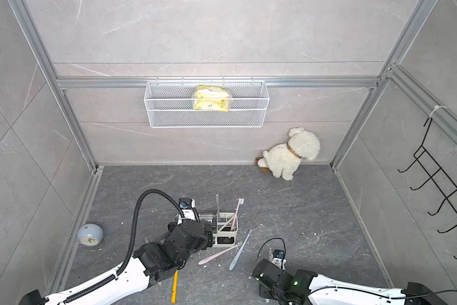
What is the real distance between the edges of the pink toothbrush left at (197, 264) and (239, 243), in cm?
17.5
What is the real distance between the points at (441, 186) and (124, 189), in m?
1.117
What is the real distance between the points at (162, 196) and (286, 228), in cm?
59.8
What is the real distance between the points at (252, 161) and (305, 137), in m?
0.278
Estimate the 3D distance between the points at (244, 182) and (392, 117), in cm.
60.4
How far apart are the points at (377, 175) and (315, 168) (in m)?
0.276
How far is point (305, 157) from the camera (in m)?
1.097
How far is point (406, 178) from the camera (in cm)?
85.8
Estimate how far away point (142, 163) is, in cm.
127.0
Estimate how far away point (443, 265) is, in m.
0.731
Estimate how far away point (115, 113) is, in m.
1.053
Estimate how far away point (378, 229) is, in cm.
100.5
